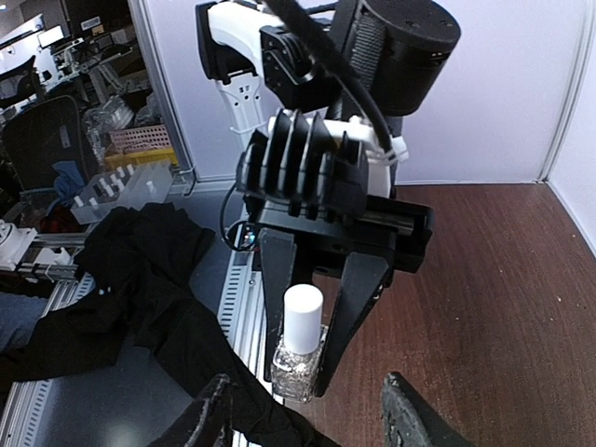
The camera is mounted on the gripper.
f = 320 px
1. Set the gripper width for the white cap at pixel <303, 298>: how wide is it?
1.5 cm.
2. What's the distance to the white cap at pixel <303, 298> from the camera position?
A) 12.3 cm
B) 24.8 cm
A
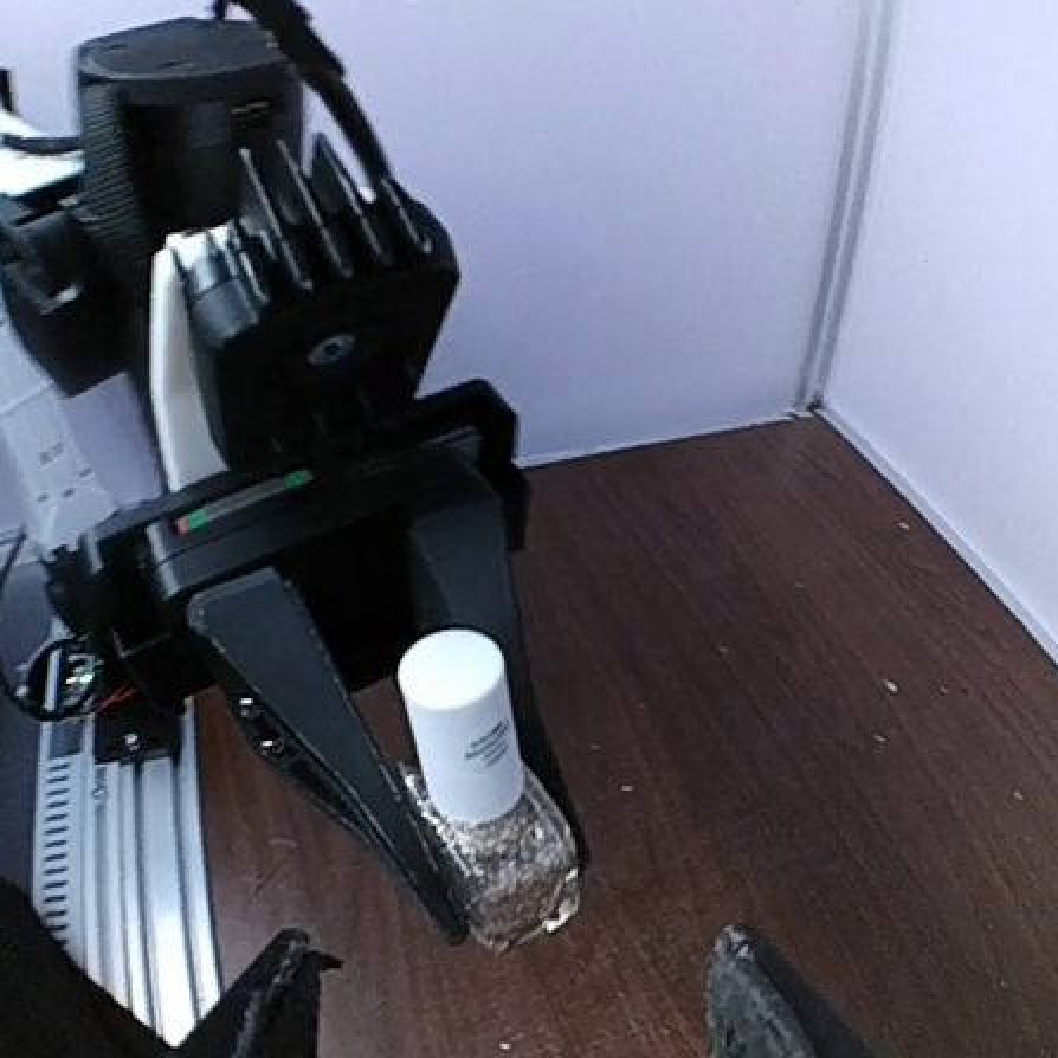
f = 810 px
3. What's the distance to the white cap at pixel <453, 675> from the camera position?
A) 44.0 cm
B) 22.5 cm
C) 86.0 cm
D) 11.5 cm
D
